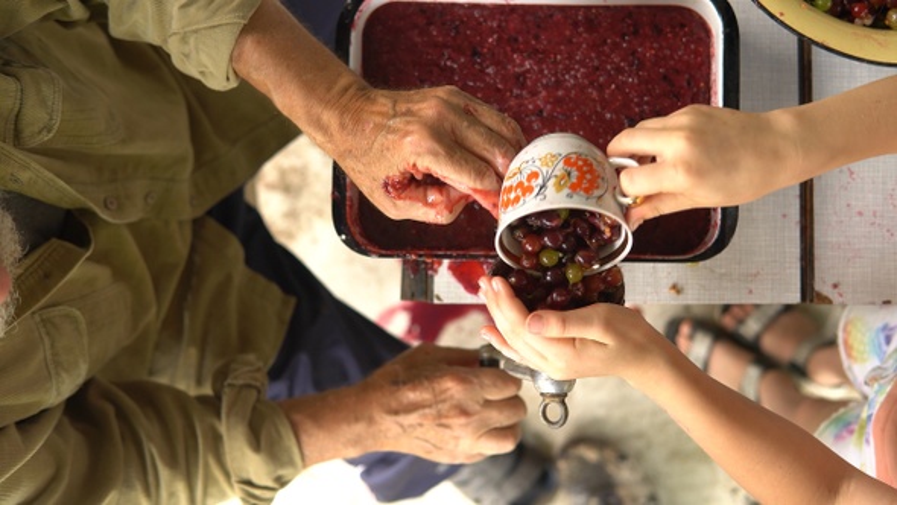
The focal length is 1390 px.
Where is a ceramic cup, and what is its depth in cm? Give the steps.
Pixel: (563, 189)
Opposite edges: (502, 189), (631, 200)
Size in the image = sqrt((631 - 502)**2 + (200 - 189)**2) = 129 px
Actual size ~ 8.3 cm
Distance from the camera = focal length * actual size / size in the image = 1390 * 8.3 / 129 = 89.4 cm
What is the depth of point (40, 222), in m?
1.045
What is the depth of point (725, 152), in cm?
88.9
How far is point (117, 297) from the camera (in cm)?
108.2
